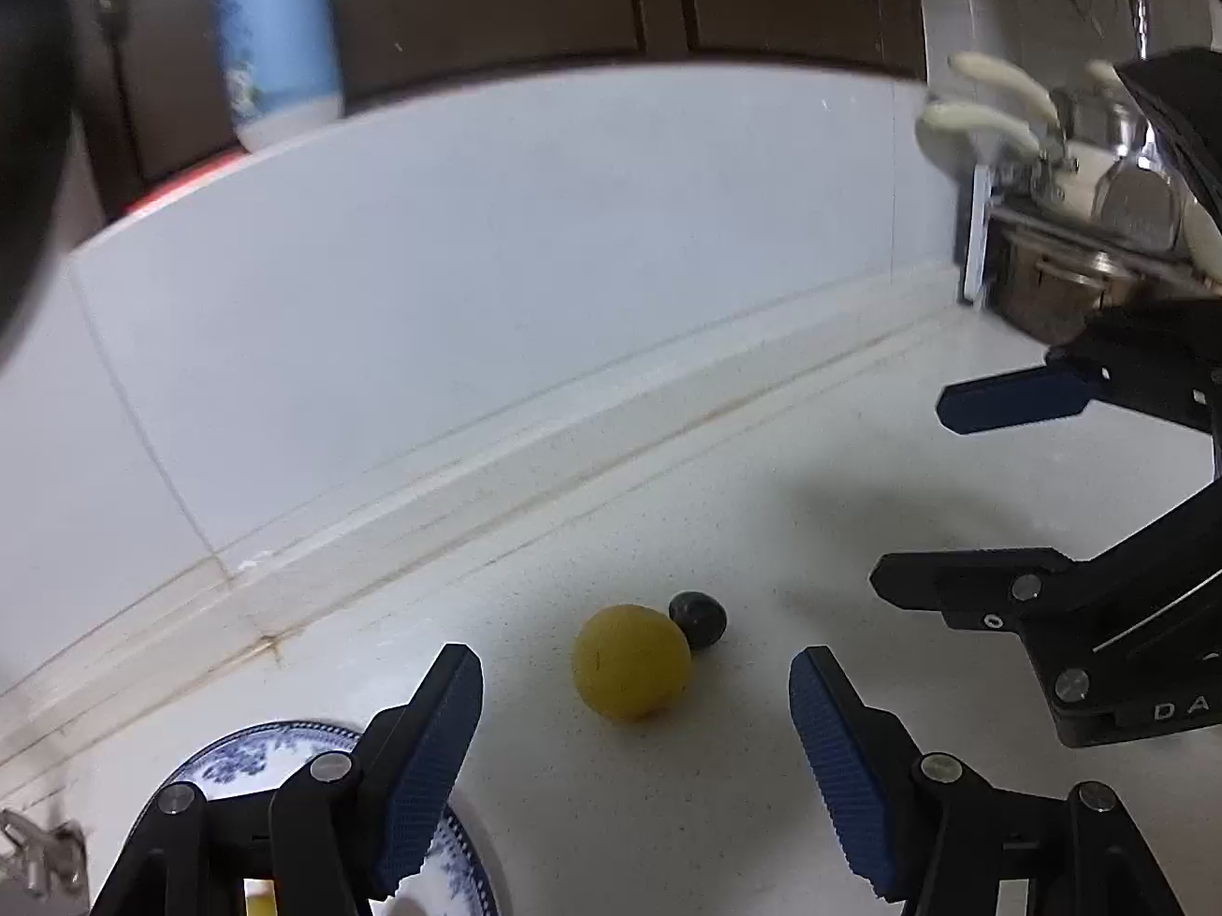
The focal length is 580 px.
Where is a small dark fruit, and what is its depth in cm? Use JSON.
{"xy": [699, 618], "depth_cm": 24.9}
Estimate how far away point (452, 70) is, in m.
0.259
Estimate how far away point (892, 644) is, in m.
0.246
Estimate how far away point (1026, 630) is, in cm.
9.7
